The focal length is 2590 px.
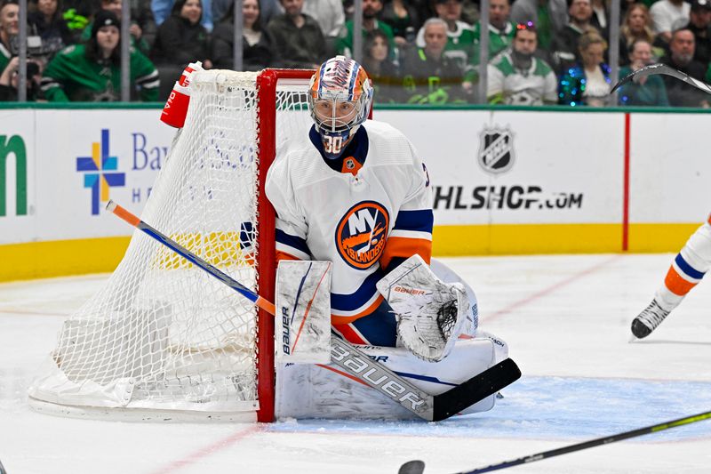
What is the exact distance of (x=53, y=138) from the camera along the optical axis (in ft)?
40.5

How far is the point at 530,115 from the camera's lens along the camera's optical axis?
14773 millimetres

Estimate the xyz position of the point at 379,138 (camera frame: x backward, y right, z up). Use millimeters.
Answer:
(-6484, 59, 247)

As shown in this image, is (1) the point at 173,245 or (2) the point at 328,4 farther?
(2) the point at 328,4

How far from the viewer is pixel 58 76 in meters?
12.8

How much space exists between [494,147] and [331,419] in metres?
8.09

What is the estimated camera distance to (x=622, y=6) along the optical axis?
1545 cm

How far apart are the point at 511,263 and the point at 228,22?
2.01 m

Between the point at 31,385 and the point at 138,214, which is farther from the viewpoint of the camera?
the point at 138,214

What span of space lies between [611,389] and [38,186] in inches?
208

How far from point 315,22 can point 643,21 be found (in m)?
2.24

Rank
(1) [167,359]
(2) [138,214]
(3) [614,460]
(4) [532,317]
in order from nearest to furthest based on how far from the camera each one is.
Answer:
(3) [614,460], (1) [167,359], (4) [532,317], (2) [138,214]

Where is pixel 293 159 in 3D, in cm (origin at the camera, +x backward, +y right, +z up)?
(-643, -15, 19)

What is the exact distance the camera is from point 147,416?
261 inches

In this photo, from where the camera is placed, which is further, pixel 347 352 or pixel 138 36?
pixel 138 36

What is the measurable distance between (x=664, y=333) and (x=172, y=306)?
330 centimetres

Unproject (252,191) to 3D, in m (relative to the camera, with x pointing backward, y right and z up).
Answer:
(-6.66, -0.26, 0.12)

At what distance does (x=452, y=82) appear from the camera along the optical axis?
15.0 meters

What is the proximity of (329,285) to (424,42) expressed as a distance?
8712 millimetres

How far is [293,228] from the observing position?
6.52 metres

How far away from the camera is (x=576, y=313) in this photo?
10672 millimetres

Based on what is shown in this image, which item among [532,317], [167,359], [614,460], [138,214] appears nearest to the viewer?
[614,460]

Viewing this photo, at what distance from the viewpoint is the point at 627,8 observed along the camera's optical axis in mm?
15492
